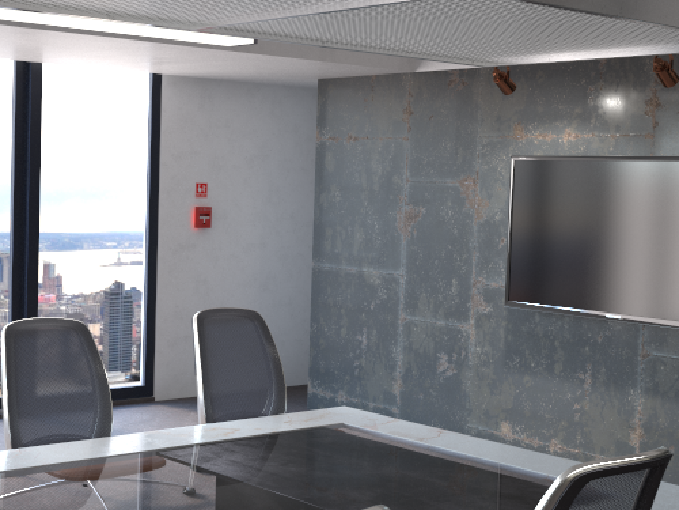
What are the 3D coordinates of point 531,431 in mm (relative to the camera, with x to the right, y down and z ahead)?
(1214, 1123, 7800)

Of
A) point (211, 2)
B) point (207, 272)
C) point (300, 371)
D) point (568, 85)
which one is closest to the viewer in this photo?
point (211, 2)

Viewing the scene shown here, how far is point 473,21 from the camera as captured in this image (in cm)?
413

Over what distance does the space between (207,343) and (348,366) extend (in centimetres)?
377

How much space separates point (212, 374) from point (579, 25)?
2.20m

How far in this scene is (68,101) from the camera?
8.72 m

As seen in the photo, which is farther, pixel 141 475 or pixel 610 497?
pixel 141 475

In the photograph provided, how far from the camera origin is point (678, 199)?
271 inches

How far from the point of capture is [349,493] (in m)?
3.95

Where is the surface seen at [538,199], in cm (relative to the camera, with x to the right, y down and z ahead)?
(122, -34, 757)

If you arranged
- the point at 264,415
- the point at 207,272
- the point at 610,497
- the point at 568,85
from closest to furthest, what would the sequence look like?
the point at 610,497 < the point at 264,415 < the point at 568,85 < the point at 207,272

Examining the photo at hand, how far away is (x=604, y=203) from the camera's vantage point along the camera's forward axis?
723 cm

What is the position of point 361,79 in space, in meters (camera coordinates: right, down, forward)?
(0.16, -1.28, 8.85)

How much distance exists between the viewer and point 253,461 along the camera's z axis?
4.32 metres

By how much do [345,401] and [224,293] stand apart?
147 centimetres

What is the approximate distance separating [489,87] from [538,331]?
5.31 feet

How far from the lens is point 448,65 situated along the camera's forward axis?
824 cm

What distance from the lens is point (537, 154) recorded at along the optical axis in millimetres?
7731

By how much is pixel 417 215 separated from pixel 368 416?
3410 millimetres

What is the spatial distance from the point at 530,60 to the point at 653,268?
7.11ft

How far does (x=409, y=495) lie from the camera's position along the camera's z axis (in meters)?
3.96

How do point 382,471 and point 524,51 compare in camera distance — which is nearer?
point 382,471
